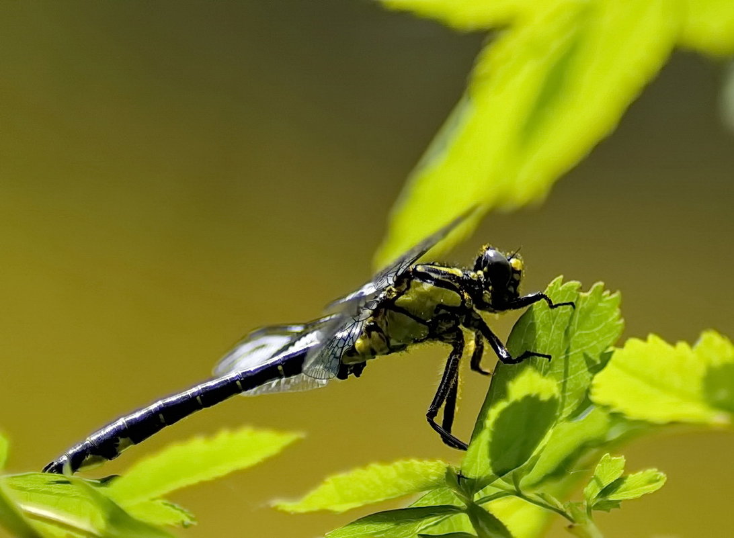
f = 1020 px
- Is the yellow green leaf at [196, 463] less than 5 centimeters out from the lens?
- No.
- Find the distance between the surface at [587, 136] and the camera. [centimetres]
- 6.7 centimeters.
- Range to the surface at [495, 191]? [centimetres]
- 6.9 centimeters.
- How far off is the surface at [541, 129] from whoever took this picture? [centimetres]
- 6.8 centimeters.
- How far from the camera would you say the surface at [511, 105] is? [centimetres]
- 6.9 centimeters.
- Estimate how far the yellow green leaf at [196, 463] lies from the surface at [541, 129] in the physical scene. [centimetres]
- 3.7 centimeters.
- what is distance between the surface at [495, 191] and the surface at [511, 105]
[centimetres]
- 0.6 centimeters.
